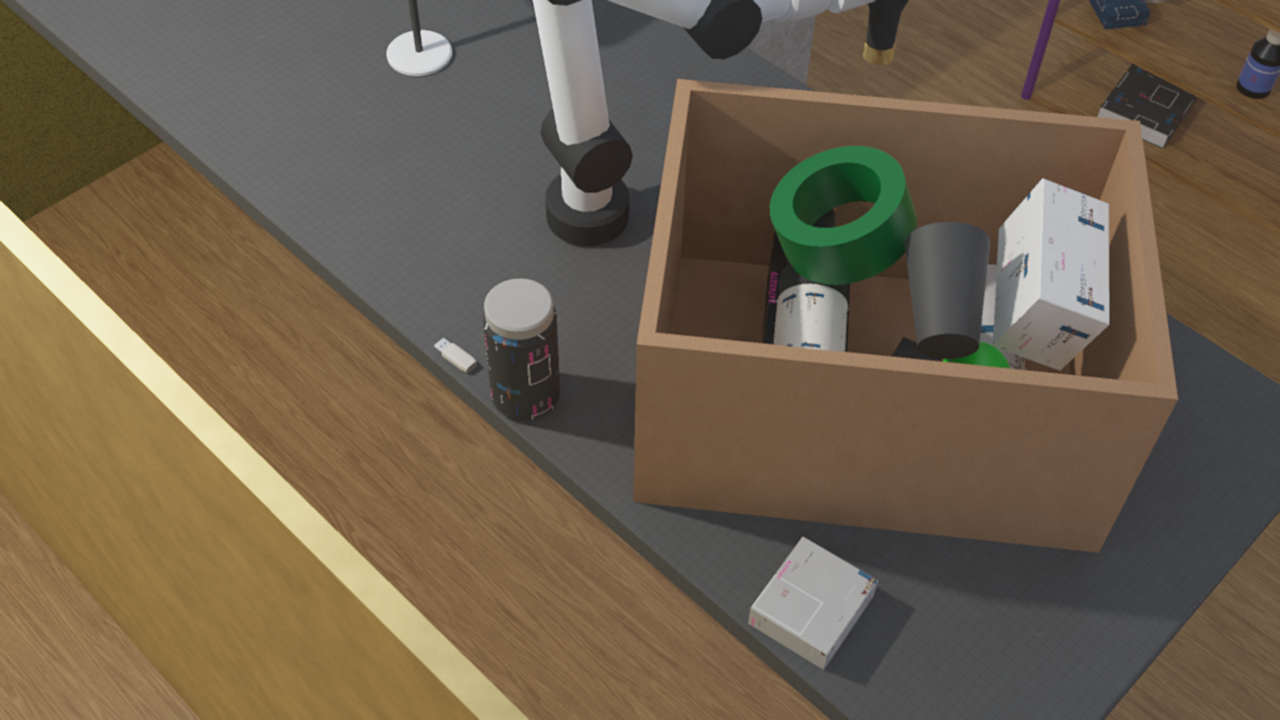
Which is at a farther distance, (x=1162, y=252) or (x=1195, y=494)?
(x=1162, y=252)

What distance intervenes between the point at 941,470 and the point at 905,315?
259 millimetres

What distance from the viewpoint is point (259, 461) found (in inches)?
37.21

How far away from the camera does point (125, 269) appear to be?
2.512 metres

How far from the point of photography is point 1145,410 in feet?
3.547

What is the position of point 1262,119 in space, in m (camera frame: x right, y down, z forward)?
(1.071, -0.414, 2.500)

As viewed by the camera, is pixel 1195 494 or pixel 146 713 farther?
pixel 146 713

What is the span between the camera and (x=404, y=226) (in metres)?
1.461

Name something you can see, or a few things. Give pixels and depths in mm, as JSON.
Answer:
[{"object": "box", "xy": [812, 602], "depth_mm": 1175}]

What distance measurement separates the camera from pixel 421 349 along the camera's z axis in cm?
136.6

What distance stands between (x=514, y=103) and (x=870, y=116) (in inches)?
18.20

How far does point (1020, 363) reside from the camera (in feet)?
4.235

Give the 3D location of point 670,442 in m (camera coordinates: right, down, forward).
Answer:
(0.025, 0.067, 1.187)

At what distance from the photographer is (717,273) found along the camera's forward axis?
56.09 inches

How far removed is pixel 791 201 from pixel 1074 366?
1.071ft

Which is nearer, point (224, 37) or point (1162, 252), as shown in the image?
point (224, 37)

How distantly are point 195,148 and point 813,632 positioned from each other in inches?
32.77

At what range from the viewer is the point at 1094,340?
1278 millimetres
